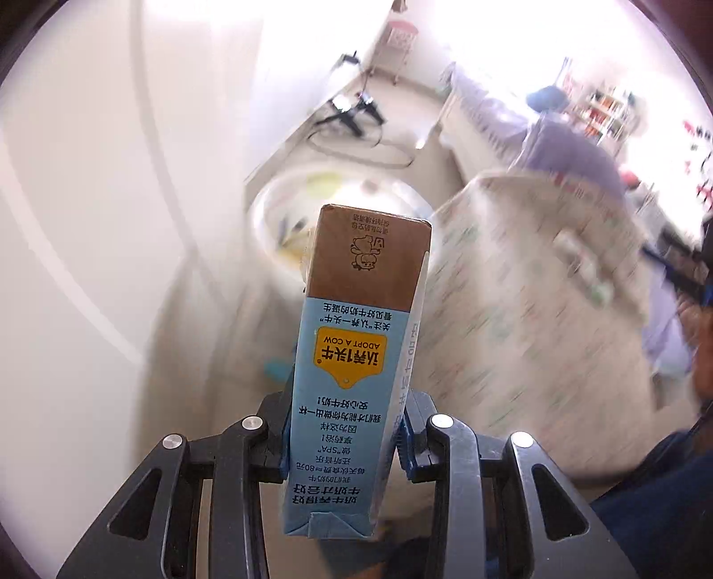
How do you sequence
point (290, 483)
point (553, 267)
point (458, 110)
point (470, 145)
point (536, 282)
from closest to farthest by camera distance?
1. point (290, 483)
2. point (536, 282)
3. point (553, 267)
4. point (470, 145)
5. point (458, 110)

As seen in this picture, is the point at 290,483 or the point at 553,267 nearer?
the point at 290,483

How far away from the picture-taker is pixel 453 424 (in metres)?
0.070

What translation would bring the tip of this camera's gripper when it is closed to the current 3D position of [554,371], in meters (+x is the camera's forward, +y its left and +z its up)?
(0.070, -0.195, -0.033)

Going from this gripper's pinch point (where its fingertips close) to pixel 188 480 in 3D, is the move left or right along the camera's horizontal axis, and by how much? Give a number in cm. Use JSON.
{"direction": "left", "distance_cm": 4.2}

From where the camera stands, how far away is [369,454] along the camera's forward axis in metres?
0.070

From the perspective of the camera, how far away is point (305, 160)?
804 millimetres

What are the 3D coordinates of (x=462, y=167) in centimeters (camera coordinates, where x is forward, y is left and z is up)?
(109.3, -52.9, 62.0)

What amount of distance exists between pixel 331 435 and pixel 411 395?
3.2 centimetres

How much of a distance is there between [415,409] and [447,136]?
1.692m

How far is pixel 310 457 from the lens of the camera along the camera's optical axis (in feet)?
0.223

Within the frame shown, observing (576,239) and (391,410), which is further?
(576,239)

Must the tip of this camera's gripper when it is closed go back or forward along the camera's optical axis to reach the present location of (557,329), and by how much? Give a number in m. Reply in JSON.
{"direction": "forward", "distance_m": 0.102}

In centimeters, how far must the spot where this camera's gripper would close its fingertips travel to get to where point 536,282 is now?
26.2

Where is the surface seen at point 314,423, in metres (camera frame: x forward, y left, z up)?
(0.069, 0.009, -0.033)

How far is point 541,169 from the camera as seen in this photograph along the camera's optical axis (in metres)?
0.372

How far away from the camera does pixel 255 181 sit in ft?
1.819

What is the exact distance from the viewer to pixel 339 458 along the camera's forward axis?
6.9 centimetres

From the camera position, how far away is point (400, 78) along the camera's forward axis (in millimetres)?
2195

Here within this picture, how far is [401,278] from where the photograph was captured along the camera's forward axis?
7.1cm

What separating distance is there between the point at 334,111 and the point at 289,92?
60.6 cm

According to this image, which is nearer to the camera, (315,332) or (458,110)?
(315,332)

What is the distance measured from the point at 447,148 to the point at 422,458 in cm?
162.5

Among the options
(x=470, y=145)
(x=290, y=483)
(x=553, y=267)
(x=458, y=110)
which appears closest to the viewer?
(x=290, y=483)

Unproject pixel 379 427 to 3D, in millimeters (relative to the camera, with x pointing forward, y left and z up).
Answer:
(71, -9, -36)

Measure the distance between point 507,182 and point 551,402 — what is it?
0.357 m

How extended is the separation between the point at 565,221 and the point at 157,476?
56.8 centimetres
